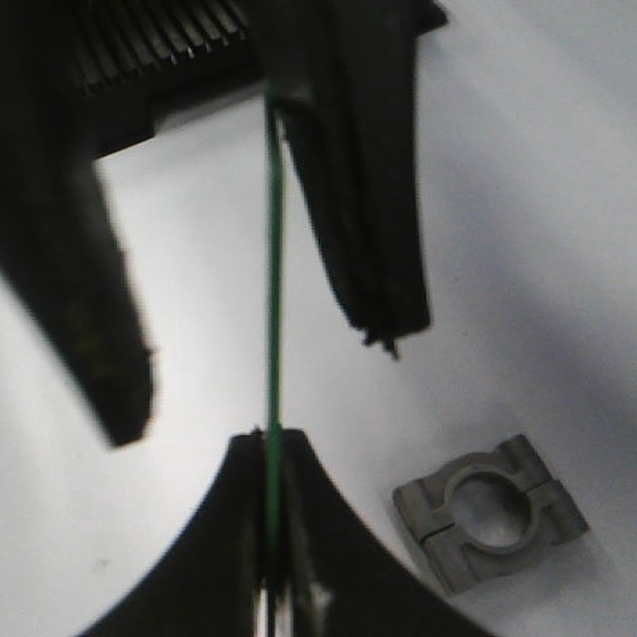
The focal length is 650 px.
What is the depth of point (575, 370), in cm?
25.8
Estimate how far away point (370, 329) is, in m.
0.087
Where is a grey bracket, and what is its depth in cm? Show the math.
Pixel: (463, 560)
Endpoints: (421, 547), (556, 480)
Span in the image = sqrt((556 - 421)^2 + (547 - 480)^2) = 151 px
Physical span ≈ 5.2 cm
Distance from the camera = focal length * physical span / span in the image = 650 * 5.2 / 151 = 22.4 cm
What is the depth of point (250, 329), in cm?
28.5
